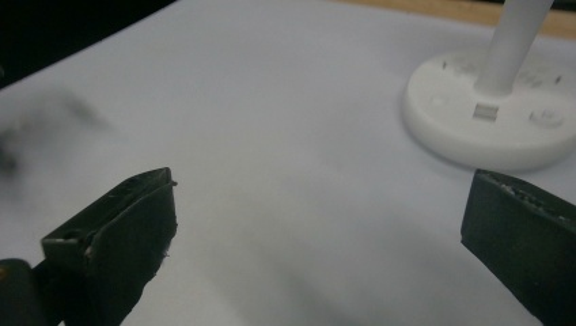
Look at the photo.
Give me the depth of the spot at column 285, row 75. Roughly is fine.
32 centimetres
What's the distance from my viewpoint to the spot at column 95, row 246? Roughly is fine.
6 centimetres
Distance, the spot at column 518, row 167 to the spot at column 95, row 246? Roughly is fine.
22 centimetres
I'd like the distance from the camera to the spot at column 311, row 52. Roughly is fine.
34 centimetres
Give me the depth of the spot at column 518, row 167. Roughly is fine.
19 centimetres
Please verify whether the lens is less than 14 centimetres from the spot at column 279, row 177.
no
